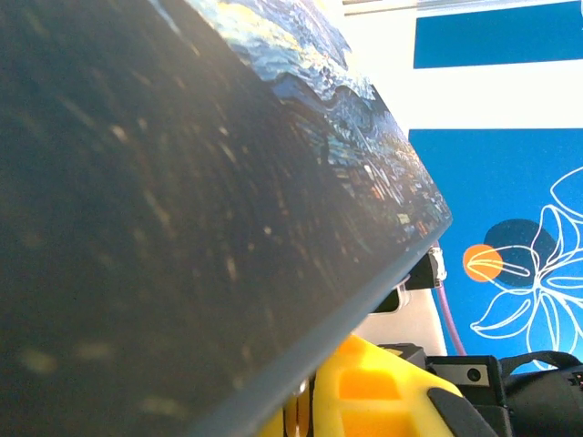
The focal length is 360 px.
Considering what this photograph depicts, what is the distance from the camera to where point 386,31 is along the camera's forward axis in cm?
66.7

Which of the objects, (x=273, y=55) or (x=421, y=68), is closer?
(x=273, y=55)

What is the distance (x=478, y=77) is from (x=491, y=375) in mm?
595

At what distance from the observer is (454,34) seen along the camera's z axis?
63.0 centimetres

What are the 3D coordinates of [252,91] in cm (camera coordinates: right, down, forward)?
(-0.7, -2.3, 6.6)

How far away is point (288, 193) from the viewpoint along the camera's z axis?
6.2 centimetres

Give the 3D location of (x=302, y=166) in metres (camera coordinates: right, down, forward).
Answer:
(0.002, -0.010, 0.069)

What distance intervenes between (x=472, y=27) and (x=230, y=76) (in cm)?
71.7

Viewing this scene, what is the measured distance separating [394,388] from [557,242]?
25.21 inches

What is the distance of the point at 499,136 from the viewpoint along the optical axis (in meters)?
0.598

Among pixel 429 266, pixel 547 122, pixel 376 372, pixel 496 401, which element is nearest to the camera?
pixel 376 372

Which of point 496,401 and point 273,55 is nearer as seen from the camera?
point 273,55

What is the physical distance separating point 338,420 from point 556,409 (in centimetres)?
20.3

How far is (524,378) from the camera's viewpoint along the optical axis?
0.689ft

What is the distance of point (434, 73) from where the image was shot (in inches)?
25.05

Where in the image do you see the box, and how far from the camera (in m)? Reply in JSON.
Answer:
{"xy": [183, 228], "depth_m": 0.044}

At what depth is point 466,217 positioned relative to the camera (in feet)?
1.984

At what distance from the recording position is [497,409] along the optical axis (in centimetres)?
15.5
